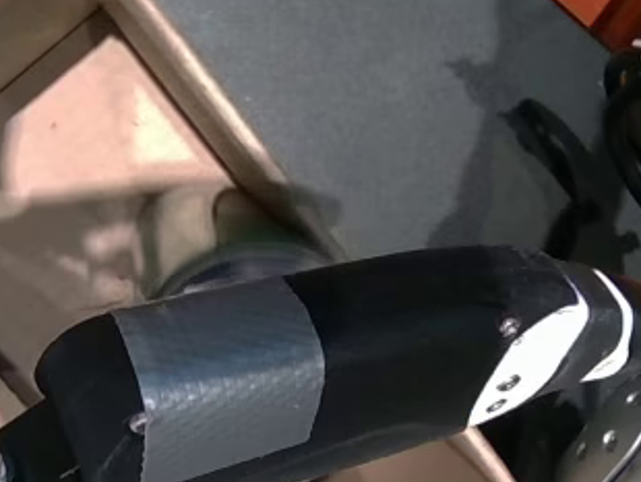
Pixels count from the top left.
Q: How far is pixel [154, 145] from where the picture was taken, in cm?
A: Approx. 28.6 cm.
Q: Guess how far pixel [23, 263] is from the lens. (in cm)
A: Approx. 28.4 cm.
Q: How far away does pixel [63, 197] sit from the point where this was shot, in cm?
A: Approx. 28.4 cm.
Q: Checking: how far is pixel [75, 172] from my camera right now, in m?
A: Approx. 0.284 m.
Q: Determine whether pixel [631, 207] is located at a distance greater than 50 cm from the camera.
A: No.
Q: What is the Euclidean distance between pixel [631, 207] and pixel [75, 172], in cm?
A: Approx. 21.1 cm.
